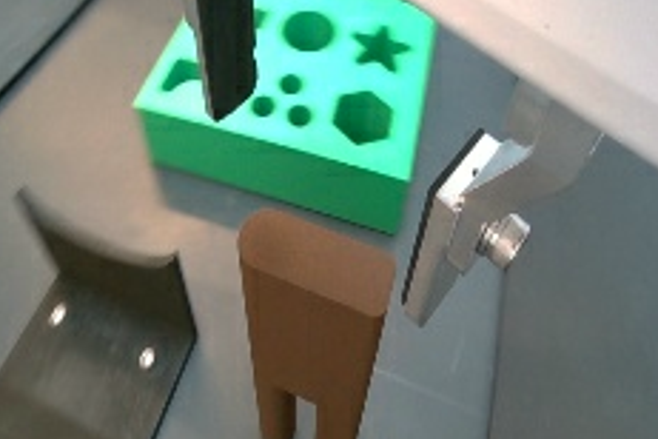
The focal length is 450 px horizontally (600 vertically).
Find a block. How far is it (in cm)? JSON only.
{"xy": [317, 300], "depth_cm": 16.9}
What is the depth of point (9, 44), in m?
0.46
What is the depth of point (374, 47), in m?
0.42
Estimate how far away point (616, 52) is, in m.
0.06
